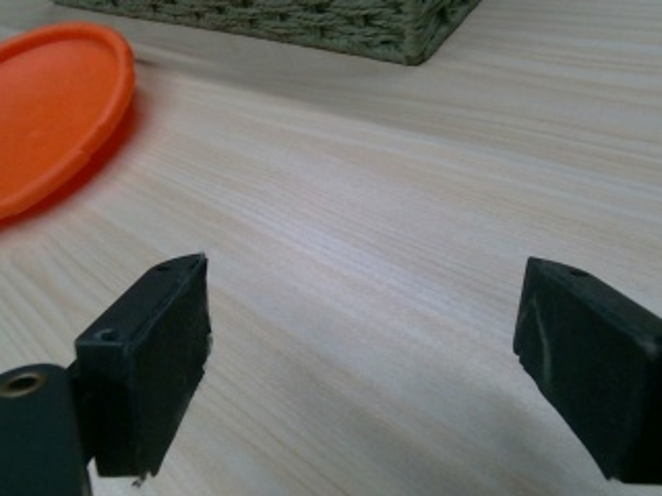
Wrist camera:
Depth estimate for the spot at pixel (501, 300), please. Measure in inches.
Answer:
5.4
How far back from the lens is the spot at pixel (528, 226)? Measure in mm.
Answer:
146
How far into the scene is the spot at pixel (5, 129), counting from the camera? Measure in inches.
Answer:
10.4
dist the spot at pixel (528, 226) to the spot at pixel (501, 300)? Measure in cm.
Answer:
2.8
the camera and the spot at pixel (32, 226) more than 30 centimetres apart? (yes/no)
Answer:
no
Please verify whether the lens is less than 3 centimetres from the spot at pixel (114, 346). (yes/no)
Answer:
no
